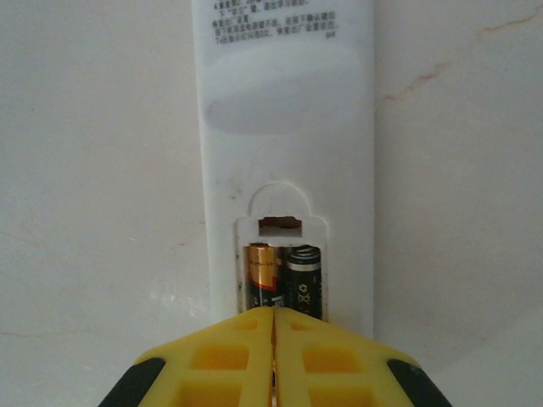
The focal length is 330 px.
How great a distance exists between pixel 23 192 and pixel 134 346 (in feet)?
0.250

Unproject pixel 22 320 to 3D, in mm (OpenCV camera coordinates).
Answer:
(-108, 51, 144)

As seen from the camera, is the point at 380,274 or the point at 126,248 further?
the point at 126,248

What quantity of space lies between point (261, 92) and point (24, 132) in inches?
4.03

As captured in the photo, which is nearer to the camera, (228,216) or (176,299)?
(228,216)

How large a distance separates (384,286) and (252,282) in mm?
42

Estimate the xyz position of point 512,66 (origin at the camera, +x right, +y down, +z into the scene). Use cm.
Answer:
(6.4, -3.6, 8.6)

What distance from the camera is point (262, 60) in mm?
85

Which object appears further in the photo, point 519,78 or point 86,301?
point 86,301

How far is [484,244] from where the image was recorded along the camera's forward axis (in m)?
0.095

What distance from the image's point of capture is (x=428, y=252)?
9.9cm

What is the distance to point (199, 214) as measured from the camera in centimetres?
11.5

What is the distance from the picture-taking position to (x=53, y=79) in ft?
0.398

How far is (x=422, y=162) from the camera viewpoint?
9.5 centimetres

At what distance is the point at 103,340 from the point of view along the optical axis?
13.4cm

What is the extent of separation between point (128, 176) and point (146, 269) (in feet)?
0.114

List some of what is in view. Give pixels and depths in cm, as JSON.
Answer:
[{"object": "white remote control", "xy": [284, 110], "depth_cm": 8.5}]

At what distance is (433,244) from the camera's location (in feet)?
0.321
